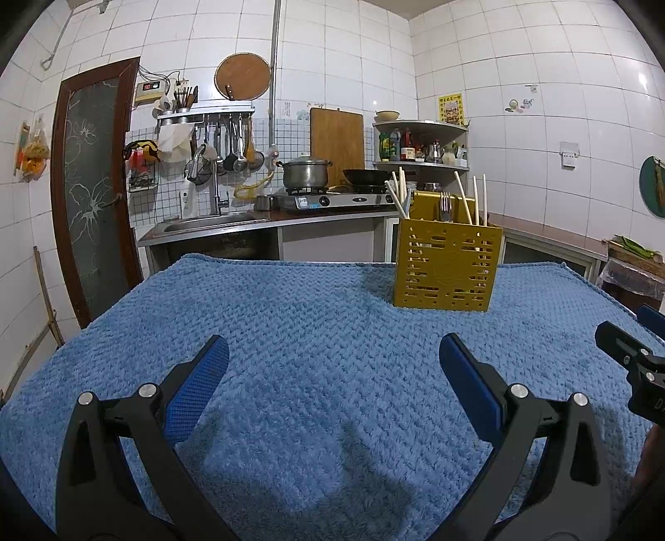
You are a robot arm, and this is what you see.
camera-nearest of the spot at pixel column 405, row 293 and the spot at pixel column 294, row 435: spot at pixel column 294, row 435
the spot at pixel column 221, row 273-the spot at pixel column 230, row 395 closer to camera: spot at pixel column 230, row 395
camera depth of the spot at pixel column 515, row 244 (mm): 1006
viewer distance to the spot at pixel column 498, row 154 (mm): 1426
